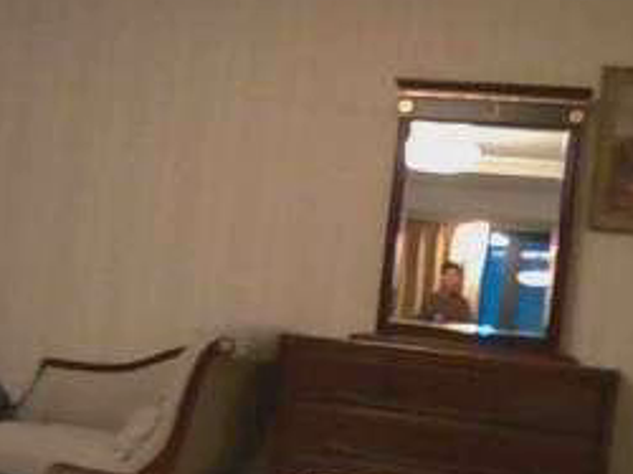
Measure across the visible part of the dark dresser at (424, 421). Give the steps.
Physical span ≈ 109.7 cm
Edges: (279, 402), (610, 447)
Span in pixels = √((610 − 279)² + (447 − 402)²) = 334 px
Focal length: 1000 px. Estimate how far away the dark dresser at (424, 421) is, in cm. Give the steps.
Depth = focal length × physical span ÷ span in pixels = 1000 × 109.7 ÷ 334 = 328.4 cm
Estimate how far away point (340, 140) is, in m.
3.80
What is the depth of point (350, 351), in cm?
331.2
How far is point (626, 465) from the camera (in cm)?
356.2
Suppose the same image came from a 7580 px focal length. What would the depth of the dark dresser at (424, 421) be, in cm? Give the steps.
Depth = focal length × physical span ÷ span in pixels = 7580 × 109.7 ÷ 334 = 2489.6 cm
